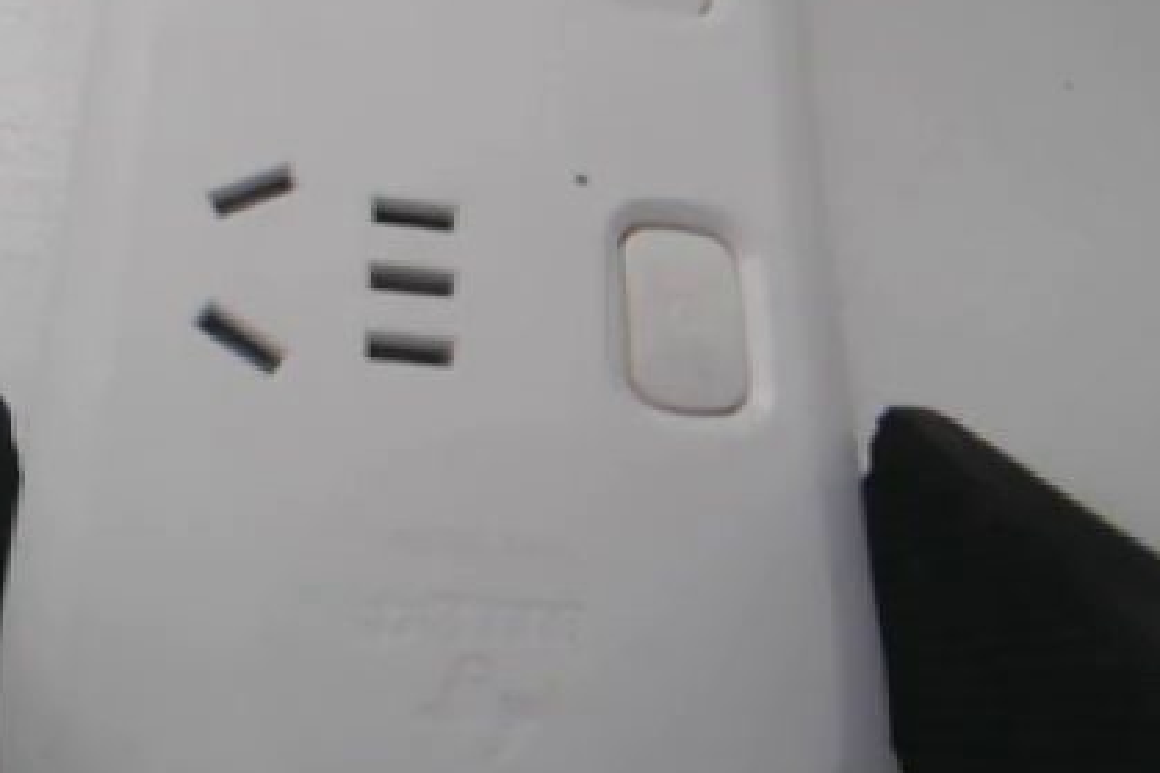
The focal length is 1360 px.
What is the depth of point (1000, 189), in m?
0.16
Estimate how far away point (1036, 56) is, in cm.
16.6
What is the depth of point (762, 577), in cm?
10.2
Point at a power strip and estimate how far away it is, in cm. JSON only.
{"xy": [441, 588], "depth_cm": 9.6}
